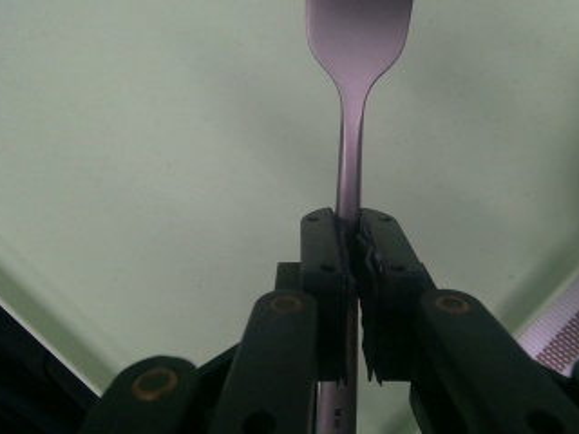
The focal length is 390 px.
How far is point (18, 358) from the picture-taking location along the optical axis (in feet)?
0.79

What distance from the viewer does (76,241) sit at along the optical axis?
0.19 meters

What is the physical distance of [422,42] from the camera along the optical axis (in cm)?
15.4

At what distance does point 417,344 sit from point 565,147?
12.2 cm

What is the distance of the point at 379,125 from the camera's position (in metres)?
0.16

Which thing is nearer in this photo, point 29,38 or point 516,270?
point 516,270

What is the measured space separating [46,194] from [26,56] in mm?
66

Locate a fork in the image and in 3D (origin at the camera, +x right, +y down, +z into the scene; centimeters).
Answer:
[355, 55], at (1.5, -3.6, 8.6)

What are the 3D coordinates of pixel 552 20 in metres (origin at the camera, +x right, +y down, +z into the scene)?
(0.100, -0.075, 0.142)

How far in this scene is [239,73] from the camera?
0.563 ft

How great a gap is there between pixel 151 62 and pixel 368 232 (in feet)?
0.46

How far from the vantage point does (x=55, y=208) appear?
19.4cm

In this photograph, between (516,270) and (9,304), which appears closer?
(516,270)

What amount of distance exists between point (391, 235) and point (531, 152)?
0.10 meters

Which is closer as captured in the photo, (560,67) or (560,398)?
(560,398)

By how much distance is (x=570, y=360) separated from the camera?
152 mm

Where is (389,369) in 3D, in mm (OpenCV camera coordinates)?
(20, 31, 77)

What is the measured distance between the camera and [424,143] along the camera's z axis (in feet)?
0.52
